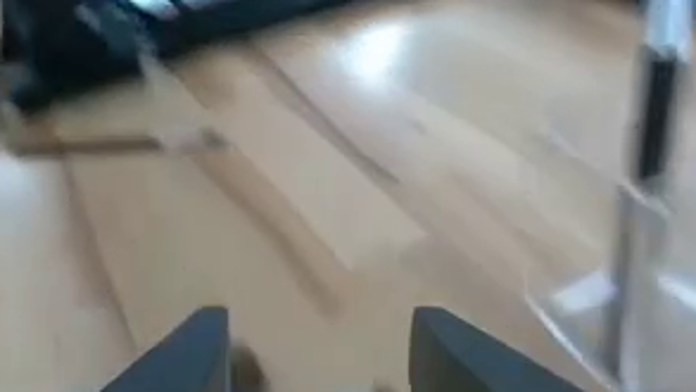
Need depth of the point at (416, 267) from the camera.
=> 327 mm
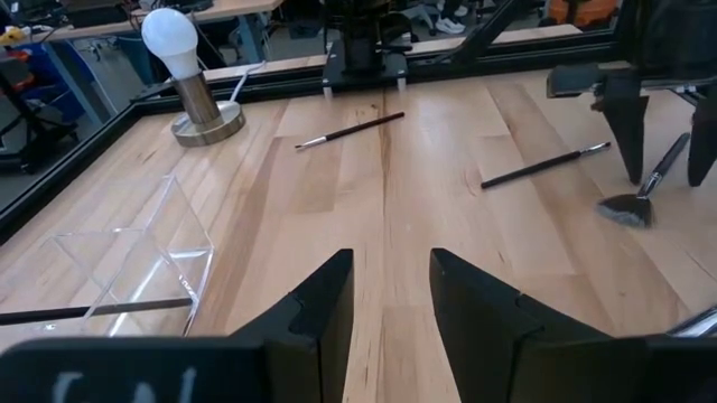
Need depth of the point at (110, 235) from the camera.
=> 348 mm
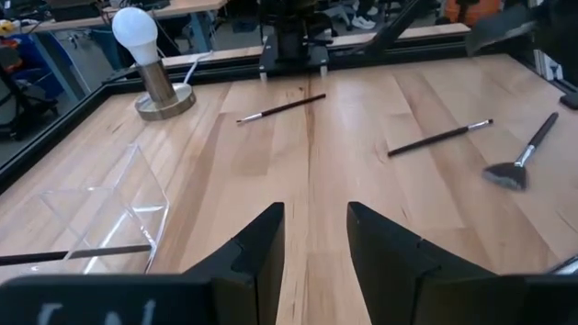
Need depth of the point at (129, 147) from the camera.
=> 405 mm
